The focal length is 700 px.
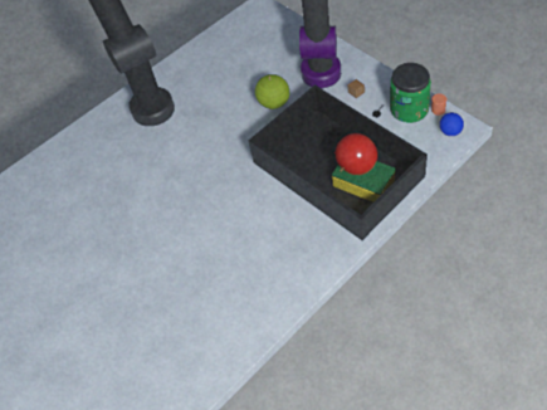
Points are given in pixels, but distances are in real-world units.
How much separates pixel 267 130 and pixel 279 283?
32.5 cm

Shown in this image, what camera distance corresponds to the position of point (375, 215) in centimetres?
131.7

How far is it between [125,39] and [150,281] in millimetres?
478

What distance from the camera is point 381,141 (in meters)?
1.427

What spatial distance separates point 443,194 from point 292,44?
758mm

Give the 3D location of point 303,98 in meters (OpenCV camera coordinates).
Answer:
(0.064, -0.224, 1.472)

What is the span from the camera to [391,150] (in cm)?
142.0

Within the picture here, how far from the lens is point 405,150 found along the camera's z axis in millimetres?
1381

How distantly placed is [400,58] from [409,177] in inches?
49.86

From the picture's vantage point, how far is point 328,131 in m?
1.502

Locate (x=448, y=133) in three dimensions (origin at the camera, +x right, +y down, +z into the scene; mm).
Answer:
(364, -148, 1431)

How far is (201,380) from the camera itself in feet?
4.018

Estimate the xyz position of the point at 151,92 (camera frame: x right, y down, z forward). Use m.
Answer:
(-0.258, -0.241, 1.520)

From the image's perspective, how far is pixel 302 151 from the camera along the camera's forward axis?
147.9cm

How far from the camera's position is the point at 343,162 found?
133.4 cm

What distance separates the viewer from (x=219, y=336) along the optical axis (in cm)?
126.7
